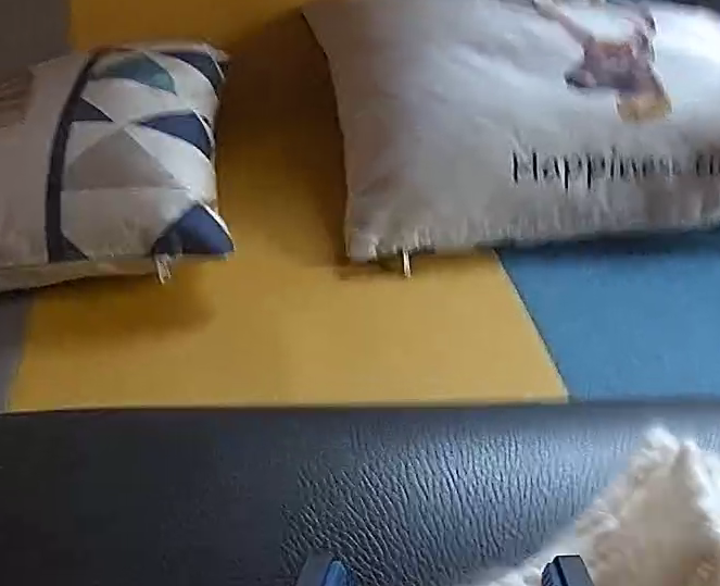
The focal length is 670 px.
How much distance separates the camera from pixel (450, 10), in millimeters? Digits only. 580
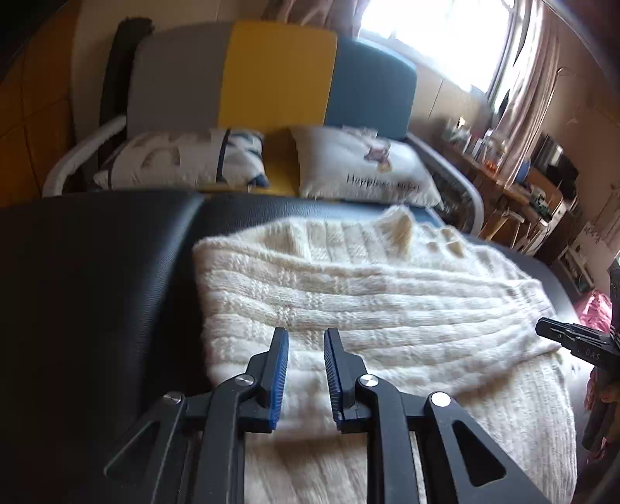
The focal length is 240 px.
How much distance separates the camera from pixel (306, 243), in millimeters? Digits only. 202
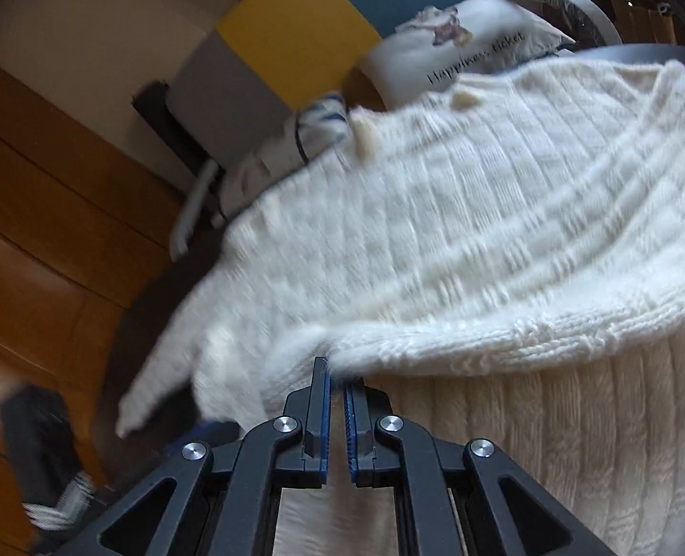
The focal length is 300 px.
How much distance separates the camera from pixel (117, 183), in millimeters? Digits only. 1103
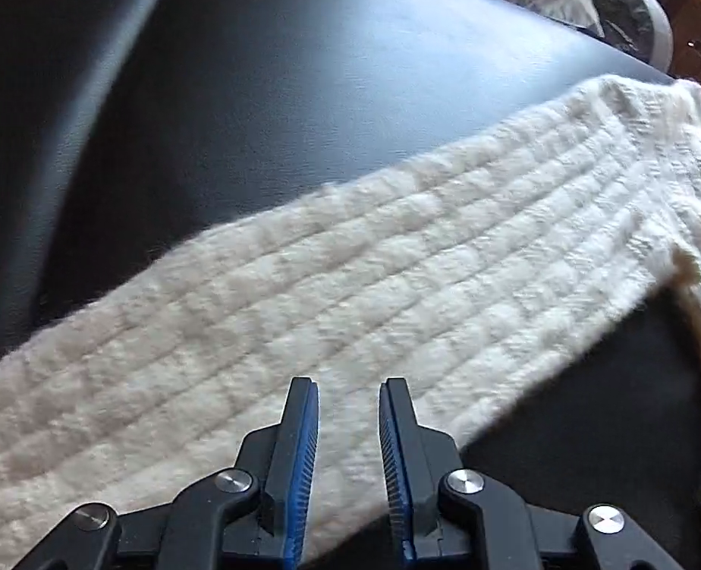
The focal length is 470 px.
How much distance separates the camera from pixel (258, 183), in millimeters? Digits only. 216
